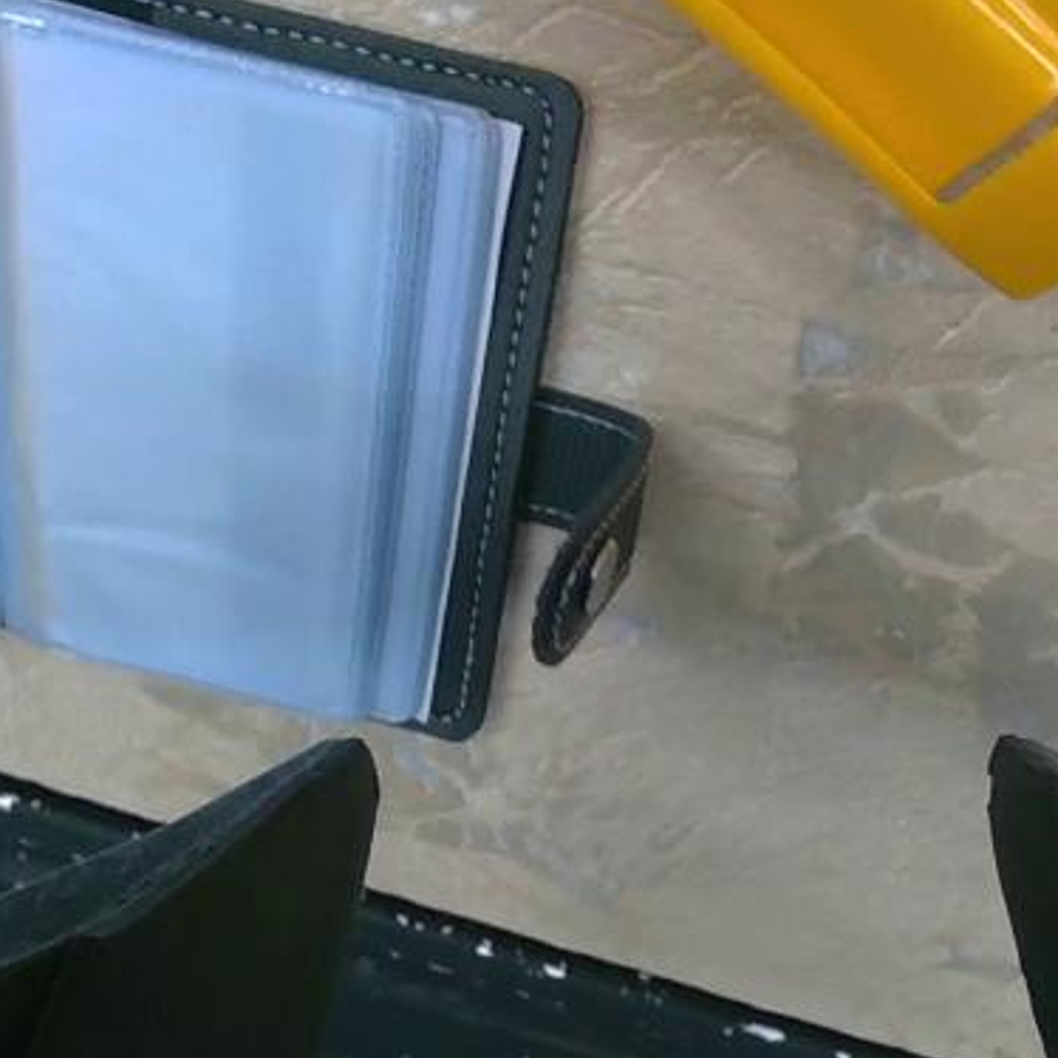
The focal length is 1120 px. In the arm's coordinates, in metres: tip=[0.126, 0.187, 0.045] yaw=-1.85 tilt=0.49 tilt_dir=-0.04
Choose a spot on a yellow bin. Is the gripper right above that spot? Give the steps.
Yellow bin: pixel (1050, 94)
Going straight down, the gripper lands at: (705, 659)
Offset right in the picture ≈ 0.036 m
Offset up in the picture ≈ 0.081 m
Picture right, in the arm's axes = (cos(yaw), sin(yaw)) = (cos(-1.85), sin(-1.85)) = (-0.276, -0.961)
Picture up, in the arm's axes = (-sin(yaw), cos(yaw)) = (0.961, -0.276)
Move = offset right × picture right + offset up × picture up = 0.036 × (-0.276, -0.961) + 0.081 × (0.961, -0.276) = (0.068, -0.057) m
Target = tip + move = (0.126, 0.187) + (0.068, -0.057) = (0.194, 0.130) m
Length of the move = √(0.068² + (-0.057)²) = 0.089 m
Lined up (within 0.02 m)? 0.089 ≥ 0.02, so no
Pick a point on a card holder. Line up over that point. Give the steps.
Card holder: pixel (159, 304)
Going straight down, the gripper lands at: (705, 659)
Offset right in the picture ≈ -0.076 m
Offset up in the picture ≈ 0.057 m
Picture right, in the arm's axes = (cos(yaw), sin(yaw)) = (cos(-1.85), sin(-1.85)) = (-0.276, -0.961)
Picture up, in the arm's axes = (-sin(yaw), cos(yaw)) = (0.961, -0.276)
Move = offset right × picture right + offset up × picture up = -0.076 × (-0.276, -0.961) + 0.057 × (0.961, -0.276) = (0.076, 0.057) m
Target = tip + move = (0.126, 0.187) + (0.076, 0.057) = (0.202, 0.244) m
Length of the move = √(0.076² + 0.057²) = 0.095 m
Lined up already (within 0.02 m)? 0.095 ≥ 0.02, so no
